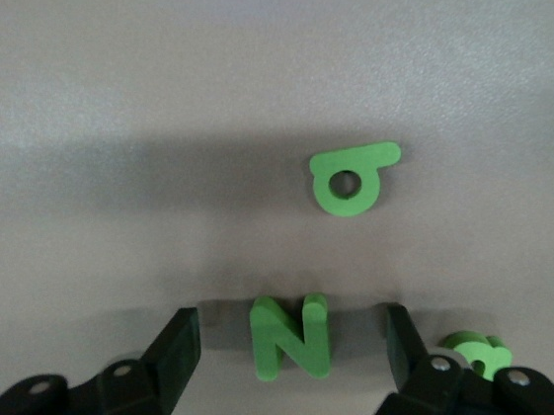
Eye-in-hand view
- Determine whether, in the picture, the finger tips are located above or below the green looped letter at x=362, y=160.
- below
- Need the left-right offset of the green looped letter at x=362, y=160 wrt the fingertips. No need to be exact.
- right by 3 centimeters
